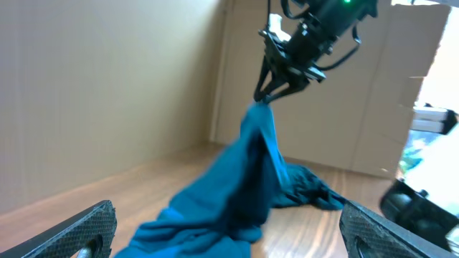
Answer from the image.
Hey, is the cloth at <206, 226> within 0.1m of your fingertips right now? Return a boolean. false
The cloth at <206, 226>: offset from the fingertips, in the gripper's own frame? left: 0.040m, down: 0.253m, forward: 0.213m
